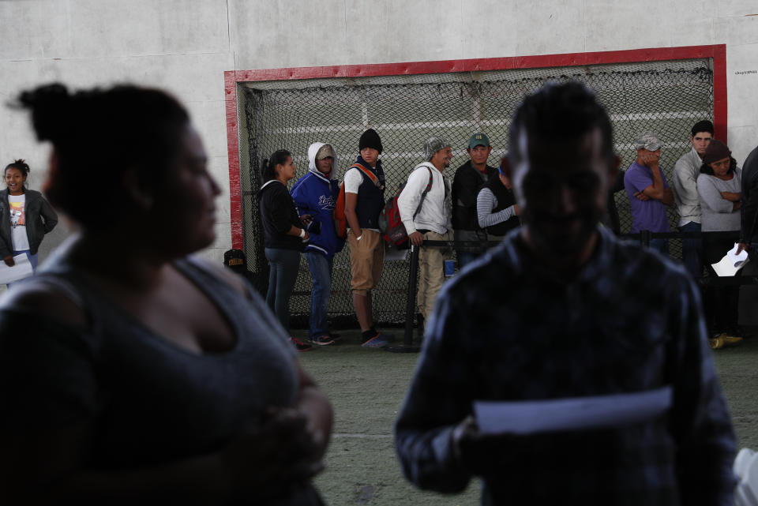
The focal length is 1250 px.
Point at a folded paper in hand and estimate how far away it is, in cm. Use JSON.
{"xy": [570, 413], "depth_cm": 180.6}
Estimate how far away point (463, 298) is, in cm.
186.3
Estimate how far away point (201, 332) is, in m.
1.844
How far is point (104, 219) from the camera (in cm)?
179.9
